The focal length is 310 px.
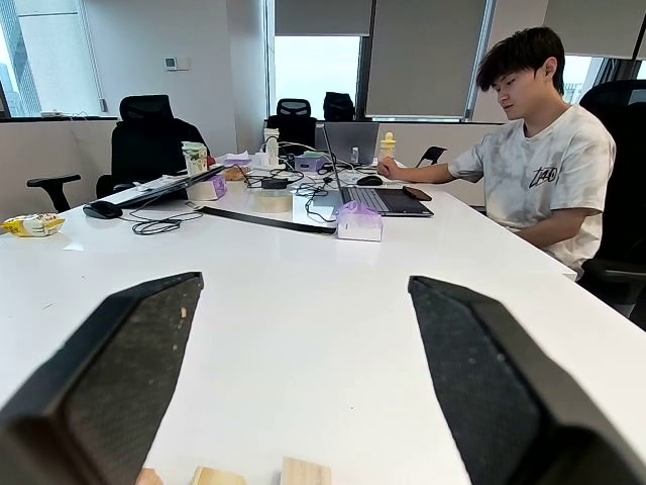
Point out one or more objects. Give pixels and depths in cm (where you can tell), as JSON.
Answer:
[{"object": "open laptop", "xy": [384, 200], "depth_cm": 91.7}, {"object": "black office chair", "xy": [151, 132]}]

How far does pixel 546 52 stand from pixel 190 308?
1144 millimetres

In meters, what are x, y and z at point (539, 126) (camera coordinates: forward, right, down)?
(0.879, 0.635, -0.385)

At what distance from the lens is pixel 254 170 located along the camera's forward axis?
1301mm

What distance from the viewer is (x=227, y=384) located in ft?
0.99

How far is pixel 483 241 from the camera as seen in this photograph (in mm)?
656

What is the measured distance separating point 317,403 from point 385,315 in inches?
6.45

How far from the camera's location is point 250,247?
607 mm

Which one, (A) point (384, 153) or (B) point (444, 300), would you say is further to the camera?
(A) point (384, 153)

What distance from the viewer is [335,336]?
14.42 inches

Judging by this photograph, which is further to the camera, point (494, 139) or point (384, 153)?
point (384, 153)

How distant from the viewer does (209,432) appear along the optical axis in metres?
0.26

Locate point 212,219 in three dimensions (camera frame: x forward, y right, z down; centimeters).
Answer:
(76.1, -26.2, -10.2)

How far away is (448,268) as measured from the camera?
53.4cm

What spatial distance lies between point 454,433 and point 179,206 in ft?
2.98

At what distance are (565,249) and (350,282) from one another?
75.1 cm

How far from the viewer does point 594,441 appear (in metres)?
0.04
